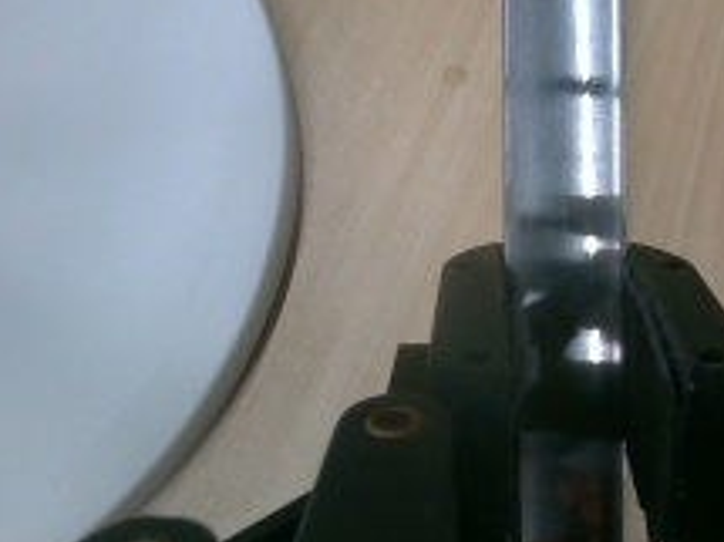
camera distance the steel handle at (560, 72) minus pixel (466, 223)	-9.2 centimetres
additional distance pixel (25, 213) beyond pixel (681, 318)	9.5 centimetres
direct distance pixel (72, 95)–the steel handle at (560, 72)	13.1 centimetres
